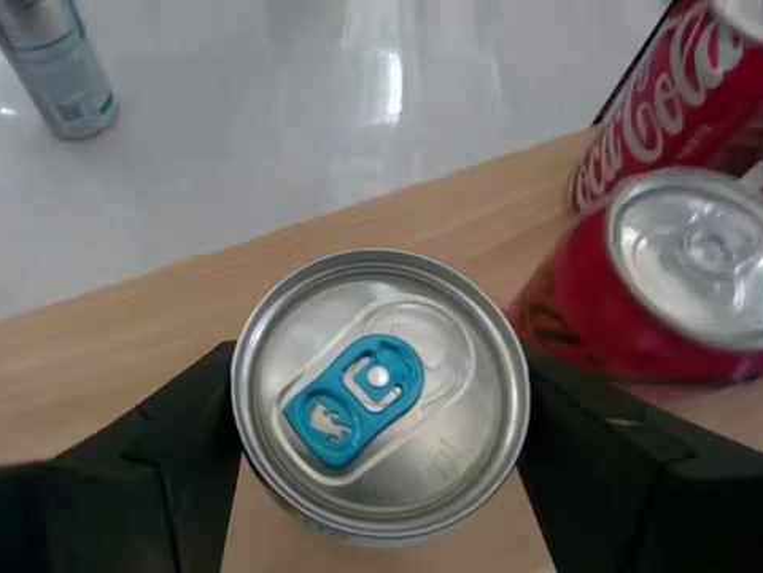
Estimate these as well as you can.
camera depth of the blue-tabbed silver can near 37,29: 29.8 centimetres
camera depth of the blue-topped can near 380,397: 9.0 centimetres
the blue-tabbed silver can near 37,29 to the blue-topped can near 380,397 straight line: 31.9 centimetres
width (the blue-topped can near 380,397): 5.0 centimetres
